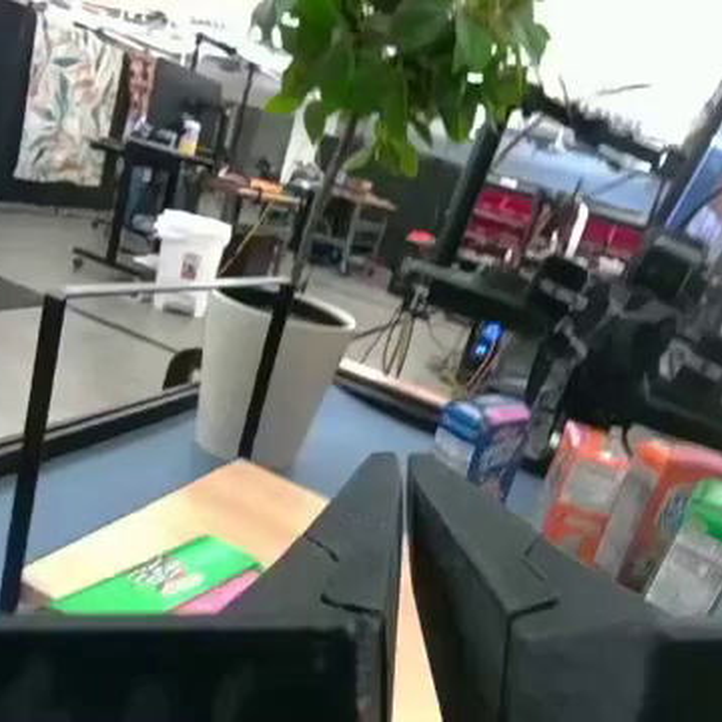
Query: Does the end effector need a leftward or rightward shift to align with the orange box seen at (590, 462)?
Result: Right
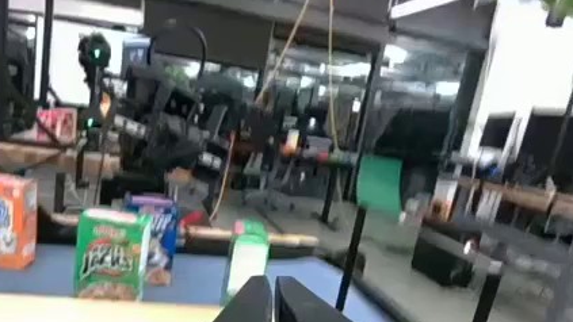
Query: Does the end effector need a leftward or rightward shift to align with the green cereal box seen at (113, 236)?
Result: Left
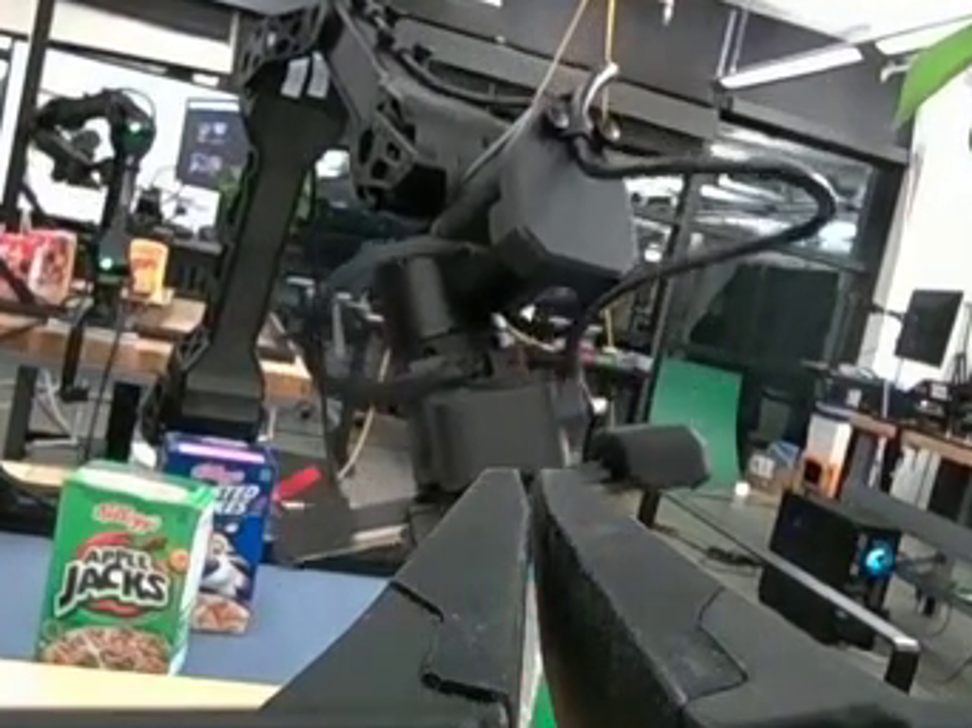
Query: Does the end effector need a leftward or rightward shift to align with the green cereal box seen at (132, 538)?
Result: Left
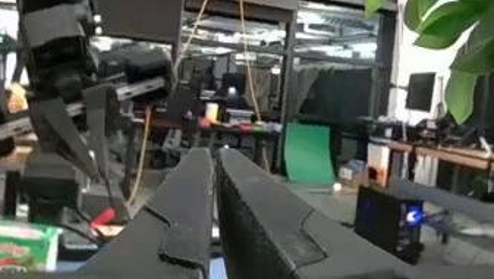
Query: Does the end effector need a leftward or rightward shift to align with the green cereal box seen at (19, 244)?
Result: Left
